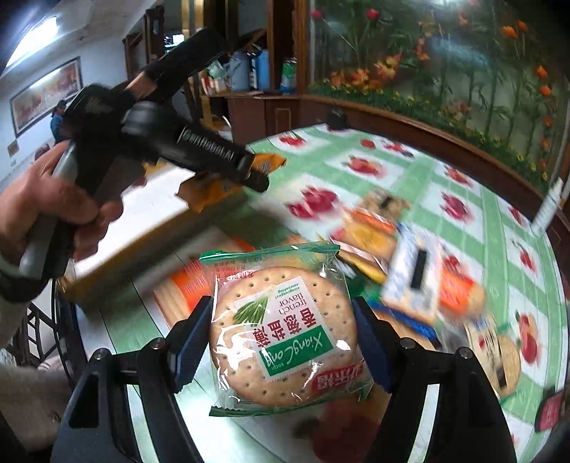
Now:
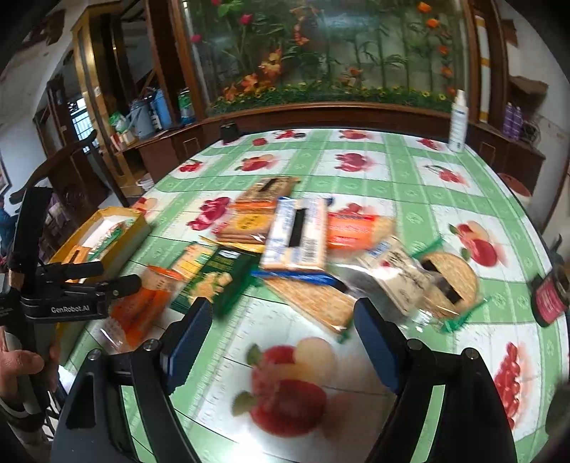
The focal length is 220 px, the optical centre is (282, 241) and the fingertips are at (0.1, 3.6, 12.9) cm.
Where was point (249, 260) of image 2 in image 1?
[359, 282]
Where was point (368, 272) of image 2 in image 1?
[467, 341]
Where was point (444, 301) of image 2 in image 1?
[495, 382]
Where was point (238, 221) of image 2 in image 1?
[357, 233]
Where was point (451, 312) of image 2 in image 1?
[496, 394]
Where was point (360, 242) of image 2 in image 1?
[460, 304]
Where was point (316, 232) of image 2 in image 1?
[434, 282]
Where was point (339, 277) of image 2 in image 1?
[440, 335]
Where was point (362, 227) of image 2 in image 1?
[462, 288]
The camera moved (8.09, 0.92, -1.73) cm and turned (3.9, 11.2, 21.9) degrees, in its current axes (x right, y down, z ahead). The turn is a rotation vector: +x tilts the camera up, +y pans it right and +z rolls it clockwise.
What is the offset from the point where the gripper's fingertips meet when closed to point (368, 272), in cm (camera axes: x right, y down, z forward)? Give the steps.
Same point in image 1: (467, 341)
Lens distortion: too large to triangulate
Depth ≈ 15.7 cm
Right of the camera ≈ 6.5 cm
Down from the camera ≈ 2.4 cm
Offset = (right, down, depth) - fingertips = (6.5, 2.4, 15.7) - (0.1, 3.6, 12.9) = (6.4, -1.2, 2.8) cm
If I closed now, would that point be between the fingertips? no
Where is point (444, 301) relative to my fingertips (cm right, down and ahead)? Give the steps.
Same point in image 1: (495, 382)
Lens distortion: too large to triangulate
Depth ≈ 15.1 cm
Right of the camera ≈ 14.3 cm
Down from the camera ≈ 5.3 cm
Offset = (right, down, depth) - fingertips = (14.3, 5.3, 15.1) - (0.1, 3.6, 12.9) = (14.2, 1.7, 2.2) cm
If I closed now, would that point be between the fingertips? no
